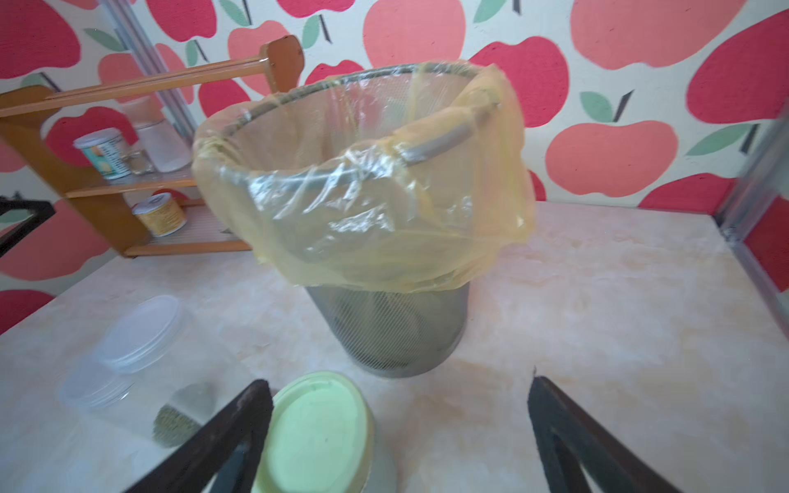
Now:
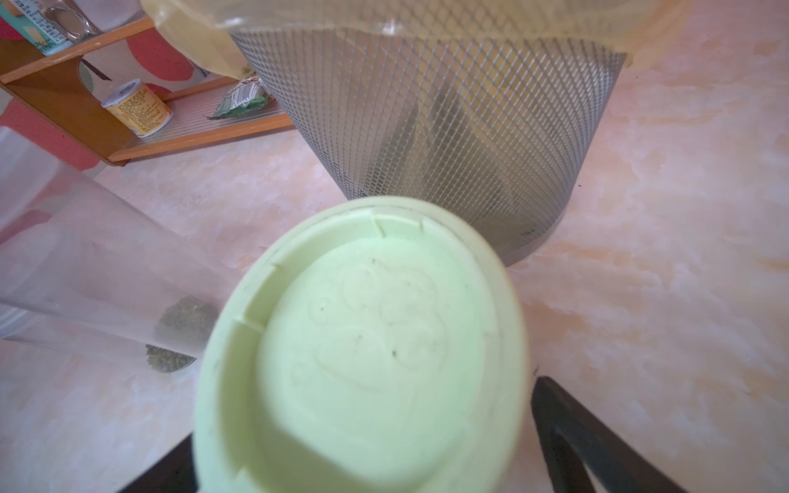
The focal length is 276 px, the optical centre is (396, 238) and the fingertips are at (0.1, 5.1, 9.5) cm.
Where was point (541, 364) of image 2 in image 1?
[436, 439]
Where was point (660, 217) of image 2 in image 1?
[512, 345]
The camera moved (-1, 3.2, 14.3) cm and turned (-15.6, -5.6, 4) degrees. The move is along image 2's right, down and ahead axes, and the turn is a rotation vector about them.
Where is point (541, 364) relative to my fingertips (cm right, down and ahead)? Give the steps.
Match in image 1: (436, 439)
Lens distortion: small
Without the rotation = (436, 439) rotated by (15.6, 5.6, -4) degrees = (467, 340)
Disparity in x = 467 - 541 = -74 px
Pixels from centre = 467 - 396 = 71 px
Depth = (focal length · move right - pixels from centre · move ahead) / disparity = (276 · (-1) - 71 · 14.3) / (-74) = (-276 - 1015.3) / (-74) = -1291.3 / (-74) = 17.4 cm
Right of the camera ≈ 9.2 cm
Down from the camera ≈ 7.4 cm
Offset = (right, down, depth) - fingertips = (9.2, 7.4, 17.4) - (0.1, 5.1, 9.5) = (9.1, 2.3, 7.9) cm
Between the fingers? no
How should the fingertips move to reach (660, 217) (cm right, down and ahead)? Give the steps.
Match in image 1: (512, 345)
Lens distortion: small
Without the rotation = (512, 345) rotated by (15.6, 5.6, -4) degrees = (541, 259)
Disparity in x = 541 - 660 = -119 px
Pixels from centre = 541 - 396 = 145 px
Depth = (focal length · move right - pixels from centre · move ahead) / disparity = (276 · (-1) - 145 · 14.3) / (-119) = (-276 - 2073.5) / (-119) = -2349.5 / (-119) = 19.7 cm
Right of the camera = (x - centre x) · depth / focal length = (660 - 396) · 19.7 / 276 = 18.8 cm
Down from the camera = (y - centre y) · depth / focal length = (217 - 238) · 19.7 / 276 = -1.5 cm
Offset = (right, down, depth) - fingertips = (18.8, -1.5, 19.7) - (0.1, 5.1, 9.5) = (18.7, -6.6, 10.2) cm
Between the fingers? no
